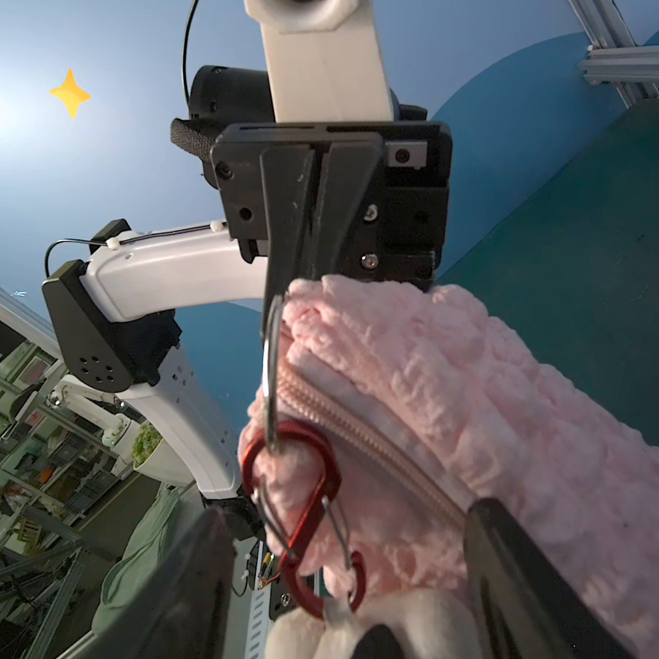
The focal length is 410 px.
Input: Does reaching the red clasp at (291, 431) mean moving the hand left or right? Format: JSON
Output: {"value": "left"}
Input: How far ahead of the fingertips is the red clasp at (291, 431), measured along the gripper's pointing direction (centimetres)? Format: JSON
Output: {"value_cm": 1.3}
